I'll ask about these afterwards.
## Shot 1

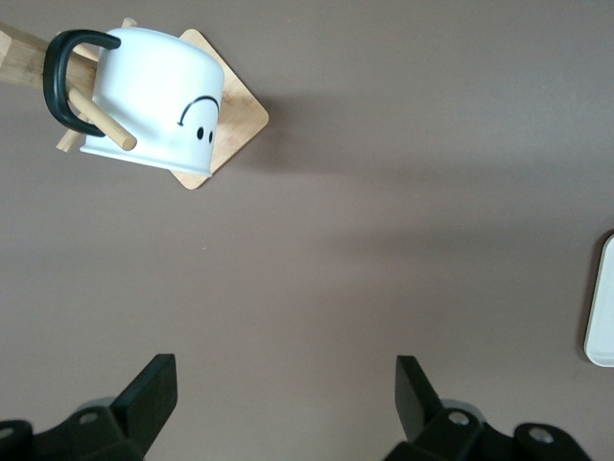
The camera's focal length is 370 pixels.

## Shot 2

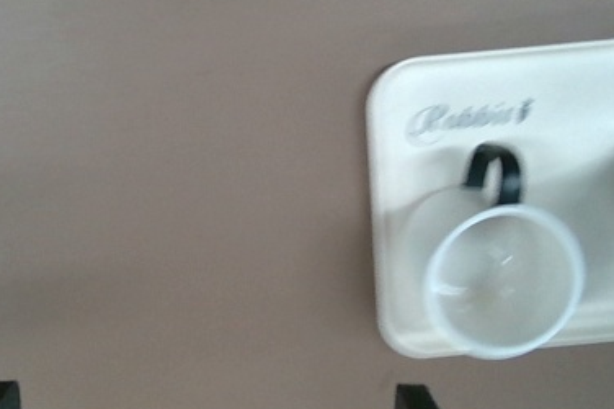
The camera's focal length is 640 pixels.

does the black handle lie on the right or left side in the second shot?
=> right
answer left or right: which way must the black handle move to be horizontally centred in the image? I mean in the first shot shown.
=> right
